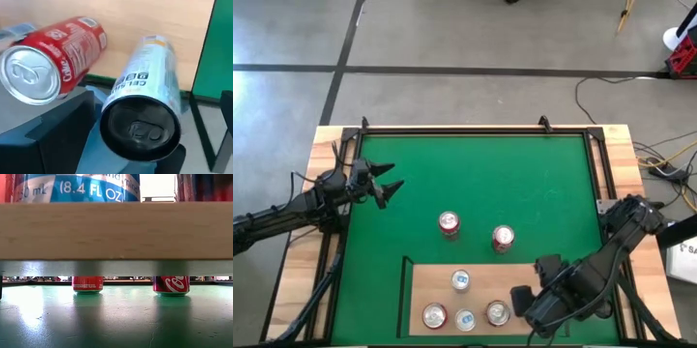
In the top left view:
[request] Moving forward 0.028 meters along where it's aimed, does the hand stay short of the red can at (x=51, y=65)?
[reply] Yes.
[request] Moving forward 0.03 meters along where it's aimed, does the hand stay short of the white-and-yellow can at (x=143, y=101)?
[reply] No.
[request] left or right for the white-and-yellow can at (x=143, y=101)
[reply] Left.
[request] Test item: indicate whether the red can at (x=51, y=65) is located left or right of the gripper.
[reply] Left.
